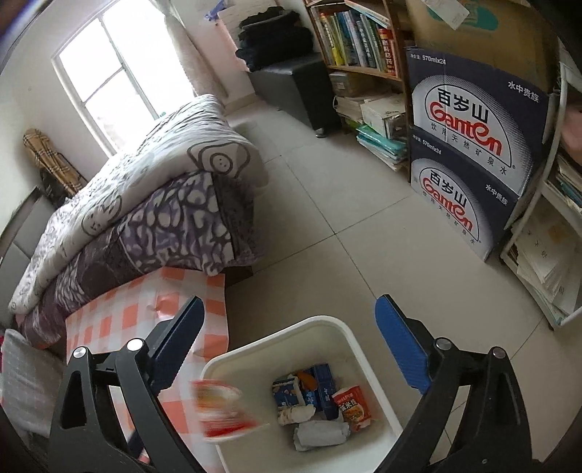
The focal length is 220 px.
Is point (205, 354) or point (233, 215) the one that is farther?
point (233, 215)

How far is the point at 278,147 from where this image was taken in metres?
1.15

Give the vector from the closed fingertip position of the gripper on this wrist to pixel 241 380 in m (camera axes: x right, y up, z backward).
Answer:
(-0.084, -0.202, -0.184)

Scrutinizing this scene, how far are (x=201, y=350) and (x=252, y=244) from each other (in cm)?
28.2

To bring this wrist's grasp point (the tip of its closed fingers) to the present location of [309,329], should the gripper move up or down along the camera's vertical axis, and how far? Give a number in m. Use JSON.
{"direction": "down", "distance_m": 0.081}

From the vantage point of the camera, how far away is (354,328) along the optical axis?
0.49 meters

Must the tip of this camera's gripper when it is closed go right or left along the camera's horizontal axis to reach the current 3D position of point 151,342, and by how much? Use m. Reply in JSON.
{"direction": "left", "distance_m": 0.057}

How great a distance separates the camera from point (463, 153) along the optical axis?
38.2 cm

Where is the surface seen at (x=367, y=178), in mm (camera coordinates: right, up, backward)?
(286, 223, -783)

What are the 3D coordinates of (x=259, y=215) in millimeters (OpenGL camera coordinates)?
(-120, 85, -843)

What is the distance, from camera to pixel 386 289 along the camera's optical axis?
0.52m

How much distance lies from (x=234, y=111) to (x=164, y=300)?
87.35 inches

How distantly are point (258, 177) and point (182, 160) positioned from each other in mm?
197

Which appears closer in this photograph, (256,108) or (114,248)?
(114,248)

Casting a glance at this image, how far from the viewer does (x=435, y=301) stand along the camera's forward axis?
0.45 metres

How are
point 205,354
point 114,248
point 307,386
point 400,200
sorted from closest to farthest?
point 205,354
point 307,386
point 114,248
point 400,200

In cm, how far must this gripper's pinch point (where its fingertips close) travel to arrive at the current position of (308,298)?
46.4

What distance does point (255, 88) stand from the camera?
5.889 feet

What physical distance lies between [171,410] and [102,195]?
2.078 feet

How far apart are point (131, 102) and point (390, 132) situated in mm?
2548

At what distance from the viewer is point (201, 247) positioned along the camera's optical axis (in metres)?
0.44

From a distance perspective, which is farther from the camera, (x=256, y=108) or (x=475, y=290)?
(x=256, y=108)

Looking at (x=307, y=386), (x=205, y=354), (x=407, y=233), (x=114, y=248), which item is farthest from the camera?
(x=407, y=233)

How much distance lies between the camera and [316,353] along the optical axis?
30.3 cm

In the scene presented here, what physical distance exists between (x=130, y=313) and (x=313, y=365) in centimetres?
41.9

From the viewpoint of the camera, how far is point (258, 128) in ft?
4.77

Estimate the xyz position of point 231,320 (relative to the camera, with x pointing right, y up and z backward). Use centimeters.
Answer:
(-17.3, -23.8, -60.0)
